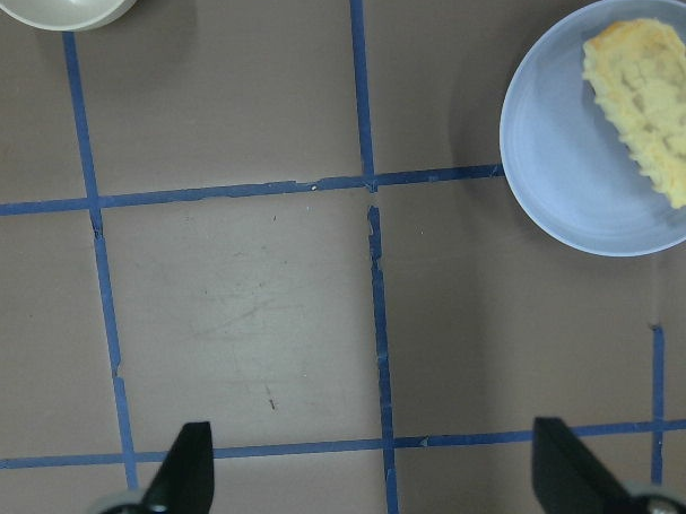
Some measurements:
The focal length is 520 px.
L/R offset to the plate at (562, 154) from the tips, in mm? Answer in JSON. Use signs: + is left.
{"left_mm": -179}

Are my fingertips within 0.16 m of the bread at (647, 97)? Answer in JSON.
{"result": false}

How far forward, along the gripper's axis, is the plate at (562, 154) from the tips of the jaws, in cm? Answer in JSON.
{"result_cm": 28.8}

